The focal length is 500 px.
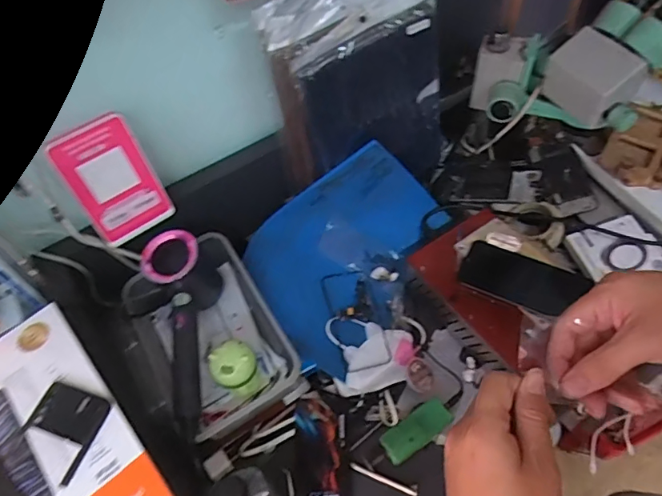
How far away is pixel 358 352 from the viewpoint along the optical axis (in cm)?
70.3

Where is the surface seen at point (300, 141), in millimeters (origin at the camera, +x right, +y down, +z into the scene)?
(-42, -149, 692)

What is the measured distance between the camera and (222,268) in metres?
0.752

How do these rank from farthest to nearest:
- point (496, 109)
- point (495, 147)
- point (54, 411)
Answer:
point (495, 147), point (496, 109), point (54, 411)

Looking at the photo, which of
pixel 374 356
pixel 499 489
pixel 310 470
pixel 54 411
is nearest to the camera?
pixel 499 489

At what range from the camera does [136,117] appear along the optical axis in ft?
2.264

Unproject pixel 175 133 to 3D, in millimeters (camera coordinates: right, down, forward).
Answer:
(-224, -165, 717)

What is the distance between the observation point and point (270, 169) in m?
0.745

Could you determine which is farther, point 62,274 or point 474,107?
point 474,107

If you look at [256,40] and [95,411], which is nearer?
[95,411]

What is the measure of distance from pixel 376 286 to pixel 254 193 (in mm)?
239

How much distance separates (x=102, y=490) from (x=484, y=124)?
78.0 centimetres

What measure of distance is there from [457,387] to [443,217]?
0.292 metres

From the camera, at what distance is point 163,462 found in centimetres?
59.1

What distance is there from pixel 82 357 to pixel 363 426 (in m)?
0.371

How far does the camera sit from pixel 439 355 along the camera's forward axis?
72.8 cm

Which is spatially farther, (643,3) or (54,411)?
(643,3)

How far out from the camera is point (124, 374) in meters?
0.635

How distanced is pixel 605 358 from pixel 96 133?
0.570 meters

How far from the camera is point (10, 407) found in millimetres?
495

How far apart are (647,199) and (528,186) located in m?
0.176

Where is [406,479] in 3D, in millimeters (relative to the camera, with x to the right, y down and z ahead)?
(96, 295, 634)

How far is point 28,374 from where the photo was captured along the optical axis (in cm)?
51.1
